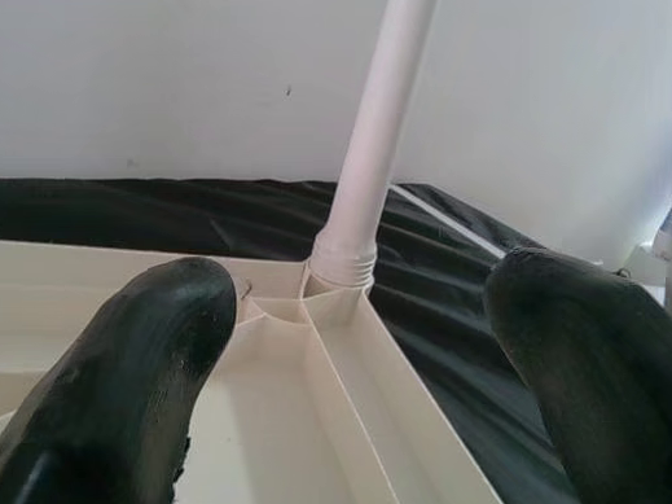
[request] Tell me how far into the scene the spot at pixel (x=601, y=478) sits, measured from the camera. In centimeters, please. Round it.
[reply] 7 cm.
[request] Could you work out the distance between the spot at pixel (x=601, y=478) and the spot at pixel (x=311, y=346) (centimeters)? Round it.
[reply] 29 cm.
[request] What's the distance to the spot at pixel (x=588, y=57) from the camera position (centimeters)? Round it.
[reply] 87 cm.
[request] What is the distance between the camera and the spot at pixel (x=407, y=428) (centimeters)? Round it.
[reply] 32 cm.
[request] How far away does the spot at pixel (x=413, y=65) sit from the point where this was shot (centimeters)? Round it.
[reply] 35 cm.
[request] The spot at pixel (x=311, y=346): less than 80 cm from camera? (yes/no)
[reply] Yes.
